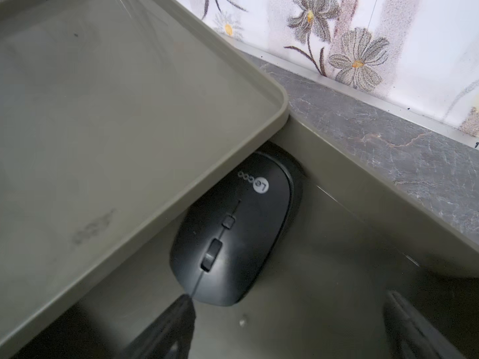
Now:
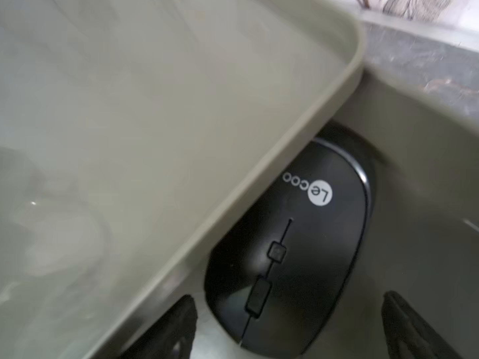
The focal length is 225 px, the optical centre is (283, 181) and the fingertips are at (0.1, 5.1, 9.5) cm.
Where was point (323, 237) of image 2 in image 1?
[260, 214]
